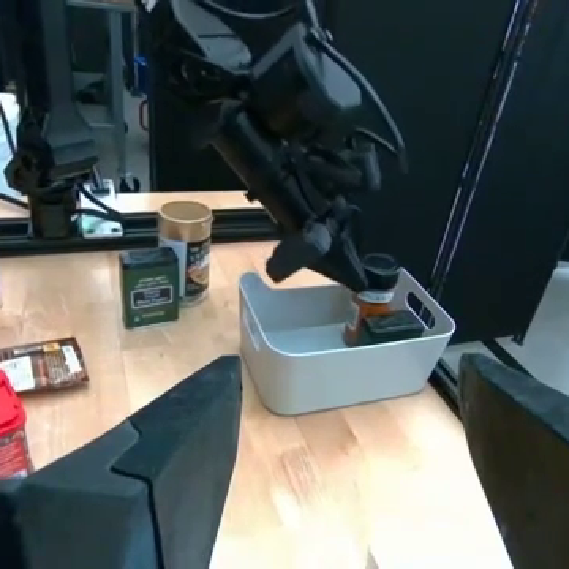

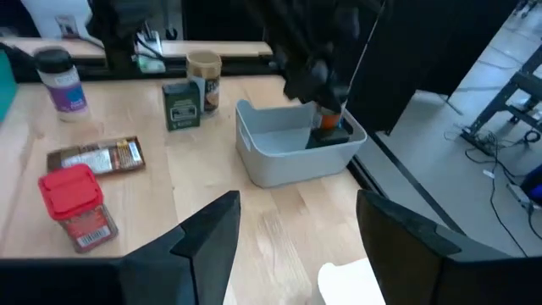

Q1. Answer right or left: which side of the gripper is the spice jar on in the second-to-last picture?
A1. right

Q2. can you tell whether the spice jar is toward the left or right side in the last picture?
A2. left

